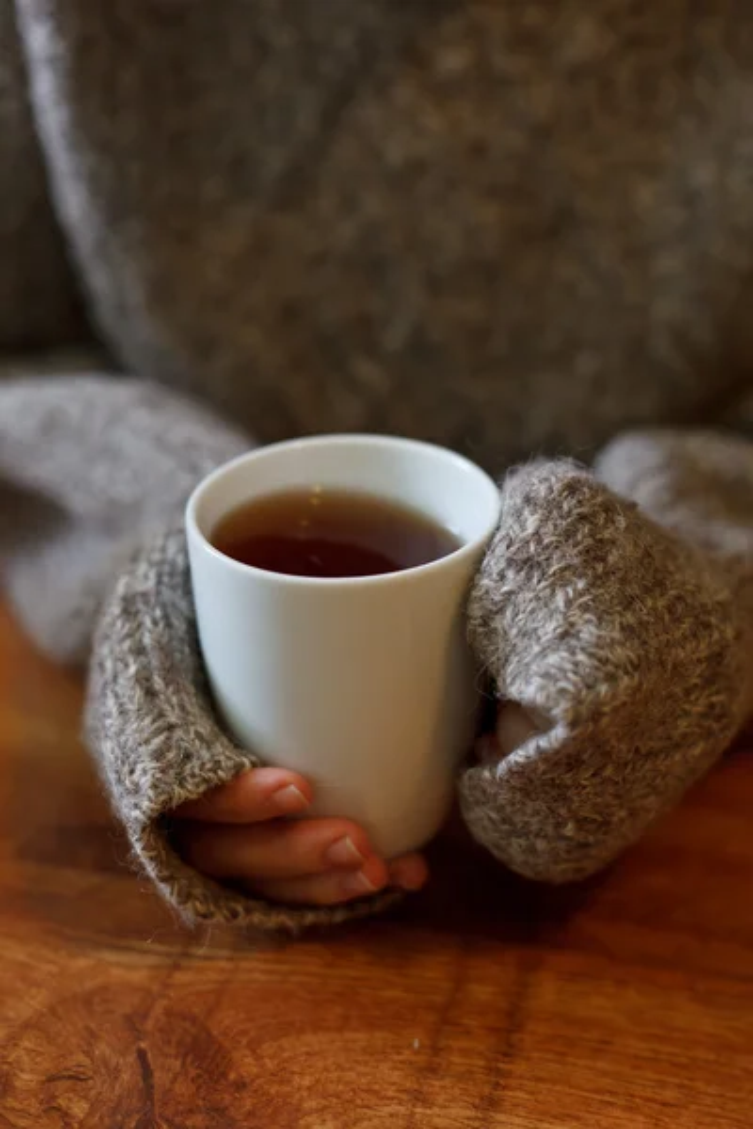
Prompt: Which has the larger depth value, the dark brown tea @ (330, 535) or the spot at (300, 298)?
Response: the spot at (300, 298)

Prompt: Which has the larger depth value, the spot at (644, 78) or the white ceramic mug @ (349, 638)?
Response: the spot at (644, 78)

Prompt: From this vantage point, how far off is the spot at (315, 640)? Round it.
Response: 41 cm

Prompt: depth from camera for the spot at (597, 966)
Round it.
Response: 46 cm

